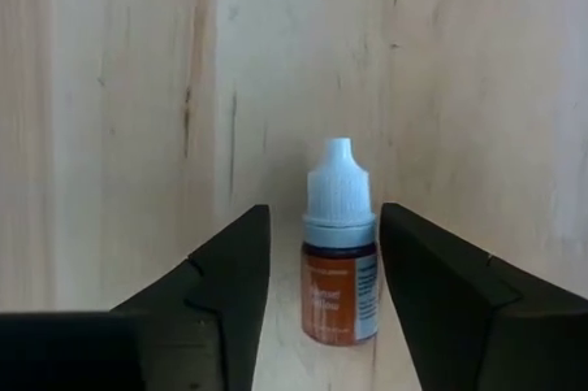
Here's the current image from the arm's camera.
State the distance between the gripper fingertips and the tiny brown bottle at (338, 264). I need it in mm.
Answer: 16 mm.
